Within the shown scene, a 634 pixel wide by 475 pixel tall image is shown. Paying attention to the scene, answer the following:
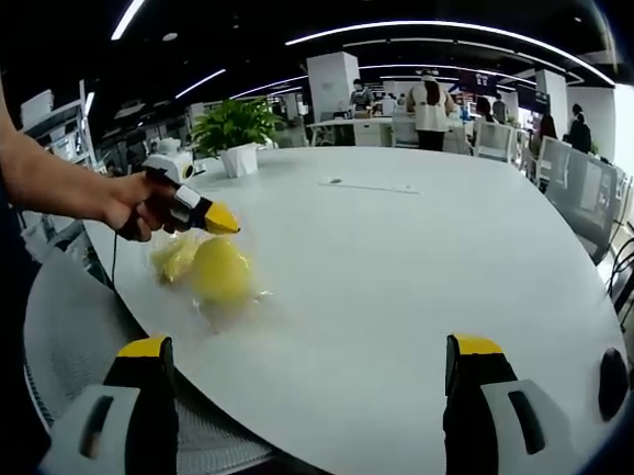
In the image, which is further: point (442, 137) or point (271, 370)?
point (442, 137)

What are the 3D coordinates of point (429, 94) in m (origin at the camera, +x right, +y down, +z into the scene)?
(1.266, -1.586, 1.995)

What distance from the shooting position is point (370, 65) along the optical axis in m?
5.117

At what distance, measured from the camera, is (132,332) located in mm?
250

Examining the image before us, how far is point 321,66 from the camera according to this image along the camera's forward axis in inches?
187.71

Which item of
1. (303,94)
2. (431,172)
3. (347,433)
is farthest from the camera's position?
(303,94)

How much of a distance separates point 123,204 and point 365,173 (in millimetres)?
651

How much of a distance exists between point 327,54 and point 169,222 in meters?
6.291

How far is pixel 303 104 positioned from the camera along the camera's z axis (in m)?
5.776

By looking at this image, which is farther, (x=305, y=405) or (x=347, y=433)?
(x=305, y=405)

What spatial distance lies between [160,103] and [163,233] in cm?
677.6

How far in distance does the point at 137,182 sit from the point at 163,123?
22.701 feet

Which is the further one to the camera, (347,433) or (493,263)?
(493,263)

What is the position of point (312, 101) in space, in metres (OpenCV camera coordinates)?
(-0.108, -3.620, 5.394)

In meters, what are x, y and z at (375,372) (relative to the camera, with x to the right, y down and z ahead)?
(0.057, 0.130, 0.190)

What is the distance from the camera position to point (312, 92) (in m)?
5.245

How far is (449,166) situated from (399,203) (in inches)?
16.74

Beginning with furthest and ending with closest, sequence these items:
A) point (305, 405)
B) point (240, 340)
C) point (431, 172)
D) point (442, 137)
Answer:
point (442, 137) > point (431, 172) > point (240, 340) > point (305, 405)

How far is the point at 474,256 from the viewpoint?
0.308 metres

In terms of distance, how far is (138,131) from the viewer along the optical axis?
4401mm

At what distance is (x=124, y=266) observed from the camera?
409 mm

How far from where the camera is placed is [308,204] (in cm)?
54.6

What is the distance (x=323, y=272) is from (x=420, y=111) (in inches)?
104.54
